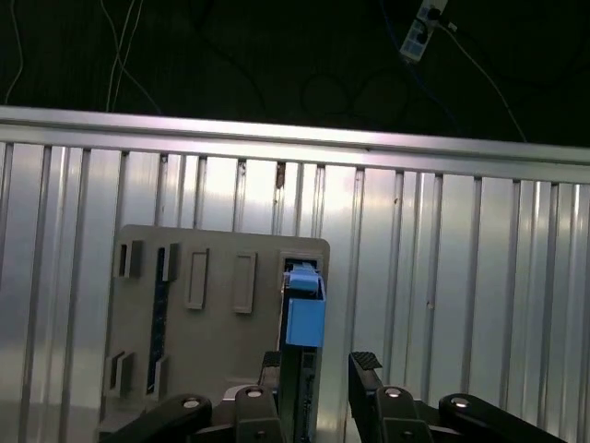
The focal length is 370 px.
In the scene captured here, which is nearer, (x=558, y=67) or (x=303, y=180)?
(x=303, y=180)

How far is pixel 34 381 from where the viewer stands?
363 millimetres

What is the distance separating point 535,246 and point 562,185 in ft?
0.224

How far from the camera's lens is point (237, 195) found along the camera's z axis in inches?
14.60

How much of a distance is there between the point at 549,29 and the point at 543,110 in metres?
0.276

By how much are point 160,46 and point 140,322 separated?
114.3cm

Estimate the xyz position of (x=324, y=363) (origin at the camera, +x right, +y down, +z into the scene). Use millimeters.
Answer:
(30, 135, 360)

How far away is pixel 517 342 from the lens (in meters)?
0.362

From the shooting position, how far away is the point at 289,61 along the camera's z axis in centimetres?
120.1

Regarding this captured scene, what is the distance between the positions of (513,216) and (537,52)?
1173 millimetres

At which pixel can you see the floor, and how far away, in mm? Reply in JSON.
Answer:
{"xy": [231, 55], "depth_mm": 1205}

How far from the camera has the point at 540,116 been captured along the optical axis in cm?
119.4

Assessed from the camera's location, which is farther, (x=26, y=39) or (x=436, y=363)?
(x=26, y=39)

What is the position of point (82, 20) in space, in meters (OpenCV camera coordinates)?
(-0.717, -0.700, 1.227)

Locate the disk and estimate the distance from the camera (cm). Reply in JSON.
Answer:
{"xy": [303, 318], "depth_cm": 20.5}

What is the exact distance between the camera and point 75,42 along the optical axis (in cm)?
122.4

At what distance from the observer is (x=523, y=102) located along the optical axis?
119.6cm

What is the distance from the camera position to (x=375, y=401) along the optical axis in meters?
0.117
